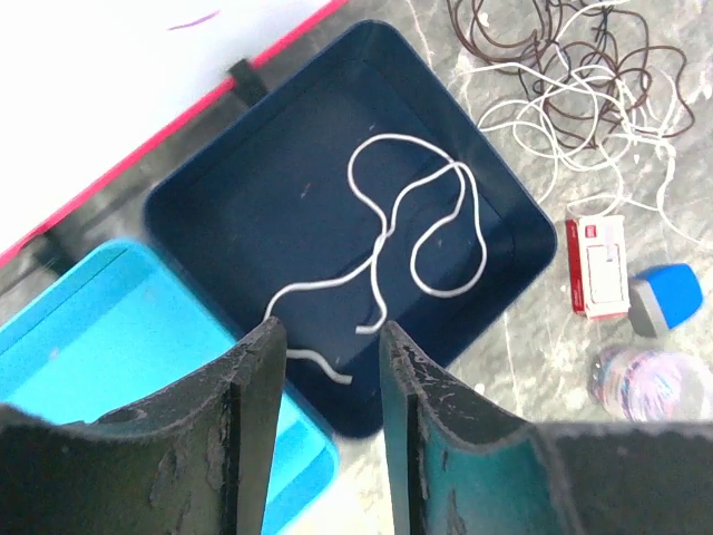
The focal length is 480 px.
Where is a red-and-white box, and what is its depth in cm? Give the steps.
Location: (594, 233)
Edges: (594, 217), (601, 316)
Size in pixels = √((601 − 594)² + (316 − 217)²) = 99 px
Physical size ≈ 7.1 cm
Depth = focal length × physical size ÷ size in pixels = 480 × 7.1 ÷ 99 = 34.4 cm
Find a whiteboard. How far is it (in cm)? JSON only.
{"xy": [32, 86], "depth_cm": 23.3}
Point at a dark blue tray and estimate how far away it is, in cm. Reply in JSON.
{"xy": [260, 223], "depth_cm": 31.7}
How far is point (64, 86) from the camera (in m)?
0.240
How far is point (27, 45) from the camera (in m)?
0.224
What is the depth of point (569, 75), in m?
0.358
